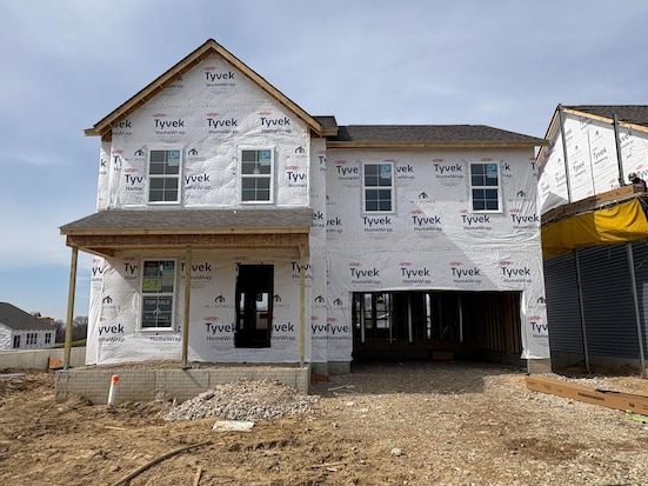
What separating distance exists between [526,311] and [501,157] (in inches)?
192

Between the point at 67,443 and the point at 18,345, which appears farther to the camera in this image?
the point at 18,345

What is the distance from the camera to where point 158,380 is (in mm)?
10940

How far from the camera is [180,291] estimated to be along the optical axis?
13.1 meters

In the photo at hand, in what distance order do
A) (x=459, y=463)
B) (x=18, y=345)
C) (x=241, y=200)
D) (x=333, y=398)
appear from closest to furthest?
(x=459, y=463) < (x=333, y=398) < (x=241, y=200) < (x=18, y=345)

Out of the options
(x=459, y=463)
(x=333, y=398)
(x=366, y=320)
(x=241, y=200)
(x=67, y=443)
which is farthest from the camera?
(x=366, y=320)

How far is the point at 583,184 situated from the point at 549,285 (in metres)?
4.51

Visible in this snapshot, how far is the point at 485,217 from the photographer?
560 inches

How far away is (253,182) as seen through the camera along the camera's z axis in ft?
44.7

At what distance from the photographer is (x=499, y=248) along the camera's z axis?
554 inches

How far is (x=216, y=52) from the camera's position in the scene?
13.9 meters

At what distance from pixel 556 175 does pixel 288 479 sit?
681 inches

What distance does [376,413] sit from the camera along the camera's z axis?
9349 millimetres

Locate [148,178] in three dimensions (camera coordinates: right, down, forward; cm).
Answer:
(-518, -191, 1366)

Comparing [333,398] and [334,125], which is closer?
[333,398]

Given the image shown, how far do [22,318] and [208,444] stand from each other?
49121 mm

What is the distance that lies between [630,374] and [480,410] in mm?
7575

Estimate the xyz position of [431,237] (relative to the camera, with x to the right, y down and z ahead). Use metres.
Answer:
(3.31, -0.18, 14.15)

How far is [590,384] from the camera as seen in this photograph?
40.1 ft

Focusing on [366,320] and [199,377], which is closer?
[199,377]

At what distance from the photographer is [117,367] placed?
11727 mm

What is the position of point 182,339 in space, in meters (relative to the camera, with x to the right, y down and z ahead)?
(-3.55, 2.43, 11.64)

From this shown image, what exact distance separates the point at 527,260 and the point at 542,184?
25.1 feet
